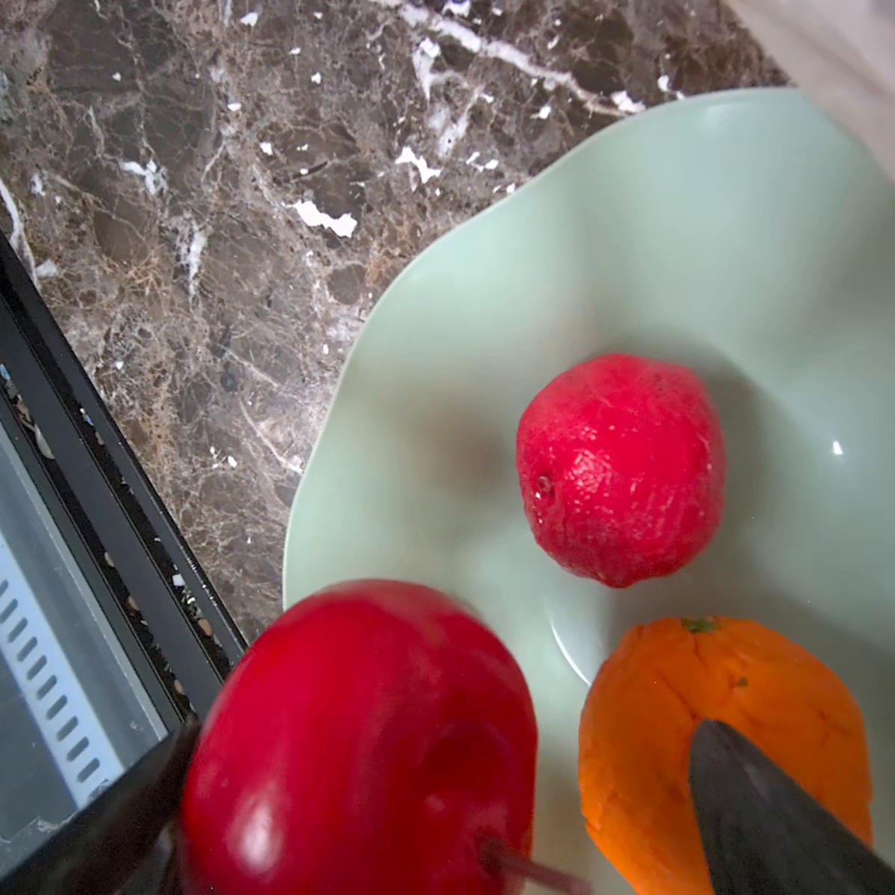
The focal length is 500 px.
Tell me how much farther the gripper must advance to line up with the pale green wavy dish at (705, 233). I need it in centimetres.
I'd say 7.1 cm.
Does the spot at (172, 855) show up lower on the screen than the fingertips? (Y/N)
Y.
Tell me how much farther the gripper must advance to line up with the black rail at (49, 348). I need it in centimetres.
I'd say 18.8 cm.
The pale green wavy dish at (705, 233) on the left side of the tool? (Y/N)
N
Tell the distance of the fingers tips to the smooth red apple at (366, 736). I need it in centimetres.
It's 3.5 cm.
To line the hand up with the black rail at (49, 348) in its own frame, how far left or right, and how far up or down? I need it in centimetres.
Move 20.5 cm left and 2.1 cm up.
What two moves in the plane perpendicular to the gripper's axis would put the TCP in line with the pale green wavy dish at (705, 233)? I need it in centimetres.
Shift 6.2 cm right and 7.9 cm up.
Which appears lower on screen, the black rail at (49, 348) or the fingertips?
In the picture, the fingertips appear lower than the black rail at (49, 348).
